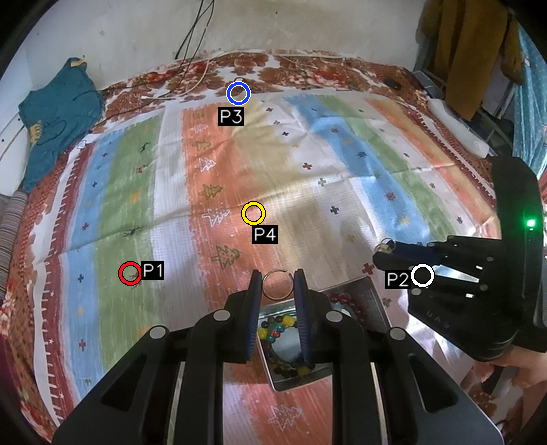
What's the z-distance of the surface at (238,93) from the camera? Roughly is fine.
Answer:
561 millimeters
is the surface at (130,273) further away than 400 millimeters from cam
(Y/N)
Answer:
N
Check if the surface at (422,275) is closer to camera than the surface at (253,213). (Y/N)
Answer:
Y
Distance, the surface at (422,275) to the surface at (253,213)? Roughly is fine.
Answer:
249 millimeters
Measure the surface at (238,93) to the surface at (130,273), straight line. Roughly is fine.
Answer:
586 millimeters
